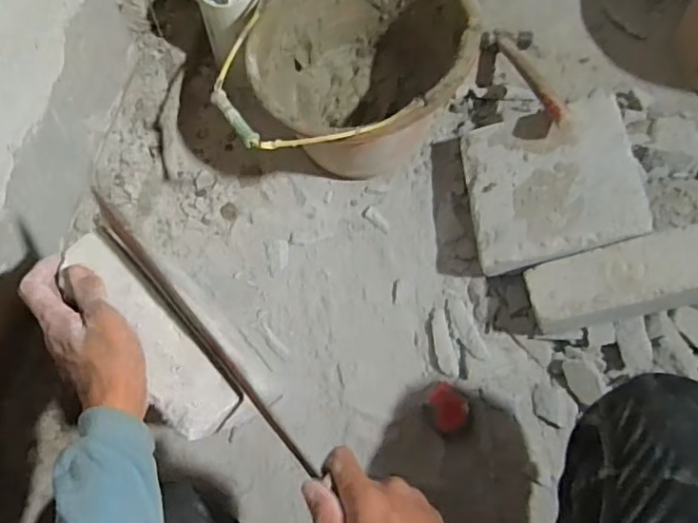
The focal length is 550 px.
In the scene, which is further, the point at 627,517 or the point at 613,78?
the point at 613,78

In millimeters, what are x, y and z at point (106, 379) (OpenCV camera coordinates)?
(-183, 89, 404)

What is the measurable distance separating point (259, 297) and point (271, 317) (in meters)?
0.034

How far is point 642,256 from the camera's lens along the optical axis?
2.131 feet

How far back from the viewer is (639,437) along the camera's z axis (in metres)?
0.454

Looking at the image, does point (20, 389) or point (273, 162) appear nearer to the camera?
point (20, 389)

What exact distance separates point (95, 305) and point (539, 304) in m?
0.501

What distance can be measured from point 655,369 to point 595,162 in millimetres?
269

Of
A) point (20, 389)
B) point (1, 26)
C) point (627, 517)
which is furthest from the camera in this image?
point (20, 389)

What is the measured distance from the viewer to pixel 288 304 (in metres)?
0.761

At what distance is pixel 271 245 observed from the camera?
0.784 metres

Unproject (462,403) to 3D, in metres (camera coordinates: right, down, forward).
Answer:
(0.142, 0.179, 0.693)

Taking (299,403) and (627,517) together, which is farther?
(299,403)

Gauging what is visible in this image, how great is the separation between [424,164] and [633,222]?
0.299 metres

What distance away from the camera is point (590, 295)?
654 mm

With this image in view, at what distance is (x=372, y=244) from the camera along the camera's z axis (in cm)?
79.0

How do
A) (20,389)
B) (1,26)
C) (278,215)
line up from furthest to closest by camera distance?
(278,215) > (20,389) > (1,26)

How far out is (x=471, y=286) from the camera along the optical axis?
0.769 meters

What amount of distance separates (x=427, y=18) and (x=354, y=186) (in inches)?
9.88

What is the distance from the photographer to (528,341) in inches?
29.18

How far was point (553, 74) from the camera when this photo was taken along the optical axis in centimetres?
91.0

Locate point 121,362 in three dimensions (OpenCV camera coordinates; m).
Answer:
(-0.175, 0.078, 0.411)

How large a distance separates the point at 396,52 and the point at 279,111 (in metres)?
0.271
